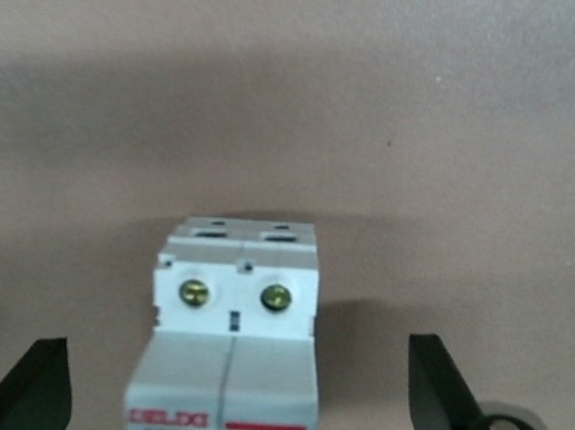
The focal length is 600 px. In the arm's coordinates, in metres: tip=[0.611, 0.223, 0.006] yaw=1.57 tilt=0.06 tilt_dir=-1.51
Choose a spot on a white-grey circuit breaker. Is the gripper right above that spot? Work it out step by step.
White-grey circuit breaker: pixel (221, 410)
Where the gripper would land: (238, 349)
Offset right in the picture ≈ 0.003 m
Offset up in the picture ≈ 0.014 m (as if seen from straight overhead; perspective puts the point's pixel below the landing spot)
Picture right, in the arm's axes = (cos(yaw), sin(yaw)) = (cos(1.57), sin(1.57)) = (0.001, 1.000)
Picture up, in the arm's axes = (-sin(yaw), cos(yaw)) = (-1.000, 0.001)
Move = offset right × picture right + offset up × picture up = 0.003 × (0.001, 1.000) + 0.014 × (-1.000, 0.001) = (-0.014, 0.003) m
Target = tip + move = (0.611, 0.223) + (-0.014, 0.003) = (0.597, 0.226) m
Length of the move = √((-0.014)² + 0.003²) = 0.014 m
Lined up (within 0.02 m)? 0.014 < 0.02, so yes
